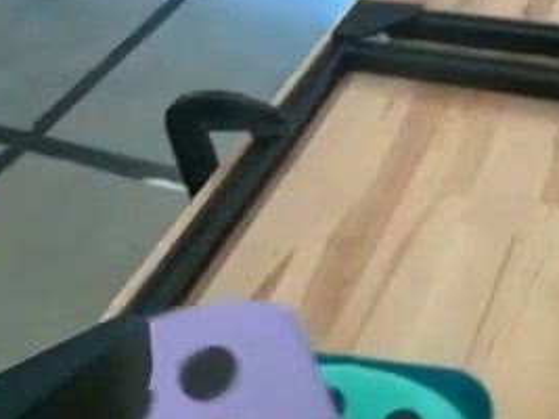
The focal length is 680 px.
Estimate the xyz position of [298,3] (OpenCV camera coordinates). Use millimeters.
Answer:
(73, -735, 2435)

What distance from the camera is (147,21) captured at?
253.9cm

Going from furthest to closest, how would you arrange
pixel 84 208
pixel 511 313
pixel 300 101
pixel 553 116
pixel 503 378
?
pixel 84 208
pixel 300 101
pixel 553 116
pixel 511 313
pixel 503 378

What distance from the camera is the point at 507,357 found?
353 millimetres

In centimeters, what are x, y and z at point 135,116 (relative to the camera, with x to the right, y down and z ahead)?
(-43.2, -28.3, 212.2)

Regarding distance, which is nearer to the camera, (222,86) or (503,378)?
(503,378)

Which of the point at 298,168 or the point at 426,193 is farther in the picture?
the point at 298,168

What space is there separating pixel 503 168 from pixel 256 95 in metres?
1.674

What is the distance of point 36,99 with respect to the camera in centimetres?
229.9

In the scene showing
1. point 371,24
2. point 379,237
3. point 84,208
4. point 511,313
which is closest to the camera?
point 511,313

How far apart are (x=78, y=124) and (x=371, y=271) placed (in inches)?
74.14

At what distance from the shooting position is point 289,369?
0.609ft

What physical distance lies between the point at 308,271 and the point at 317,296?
0.022 meters

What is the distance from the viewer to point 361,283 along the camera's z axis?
16.07 inches

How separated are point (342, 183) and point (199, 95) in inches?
4.77

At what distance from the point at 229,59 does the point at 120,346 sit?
87.18 inches

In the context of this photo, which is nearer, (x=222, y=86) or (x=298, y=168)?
(x=298, y=168)

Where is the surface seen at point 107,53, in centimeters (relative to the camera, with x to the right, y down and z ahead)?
(-58.7, -54.0, 242.7)

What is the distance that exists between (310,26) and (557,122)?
6.281 ft

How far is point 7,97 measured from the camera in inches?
92.26

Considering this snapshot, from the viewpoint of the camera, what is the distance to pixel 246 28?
237.1 cm

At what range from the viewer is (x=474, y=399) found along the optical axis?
26.9cm

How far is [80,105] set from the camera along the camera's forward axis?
2.229 meters
